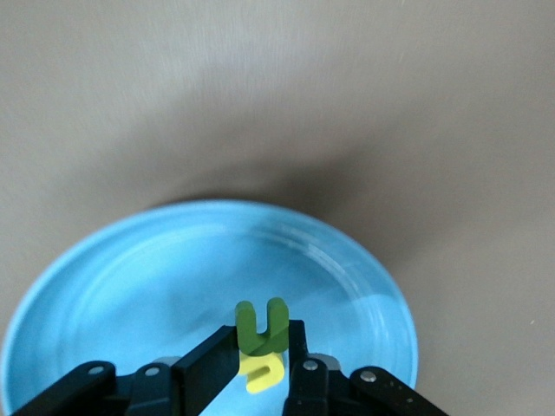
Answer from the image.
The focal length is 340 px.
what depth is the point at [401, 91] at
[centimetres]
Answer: The point at [401, 91] sits about 15.6 centimeters away.
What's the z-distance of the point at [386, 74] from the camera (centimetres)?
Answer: About 15.3 centimeters from the camera.
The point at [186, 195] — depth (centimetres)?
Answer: Maybe 15.9 centimeters.
